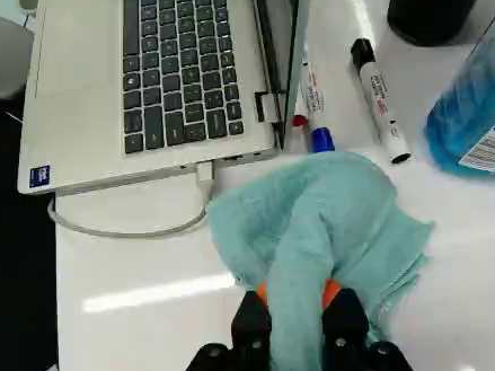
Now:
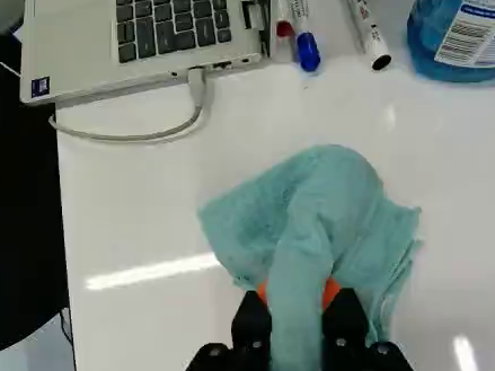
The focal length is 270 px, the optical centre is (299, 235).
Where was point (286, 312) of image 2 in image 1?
moved
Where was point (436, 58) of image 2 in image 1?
[462, 162]
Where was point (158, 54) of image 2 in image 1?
[166, 146]
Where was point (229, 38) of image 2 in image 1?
[241, 131]
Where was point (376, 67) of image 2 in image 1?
[394, 161]
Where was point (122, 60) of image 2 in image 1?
[128, 150]
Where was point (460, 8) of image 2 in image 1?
[493, 127]
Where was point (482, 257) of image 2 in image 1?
out of view
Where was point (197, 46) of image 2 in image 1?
[208, 138]
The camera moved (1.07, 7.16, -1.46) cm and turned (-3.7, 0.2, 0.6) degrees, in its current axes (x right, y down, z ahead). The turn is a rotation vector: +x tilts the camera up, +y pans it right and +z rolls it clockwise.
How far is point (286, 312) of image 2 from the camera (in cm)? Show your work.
Match in image 1: it moved, so can't triangulate
Depth ≈ 11.5 cm
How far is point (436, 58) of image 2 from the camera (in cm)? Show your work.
Match in image 1: (462, 162)
Lens distortion: small
Without the rotation = (462, 162) rotated by (3.7, -0.2, -0.6) degrees = (463, 141)
Disparity in y = 141 - 58 = 83 px
Pixels from centre = 141 - 235 = -94 px
Depth = (focal length × move down - pixels from centre × move ahead) / disparity = (270 × 7.16 - (-94) × (-1.46)) / 83 = (1933.2 - 137.24) / 83 = 1795.96 / 83 = 21.6 cm
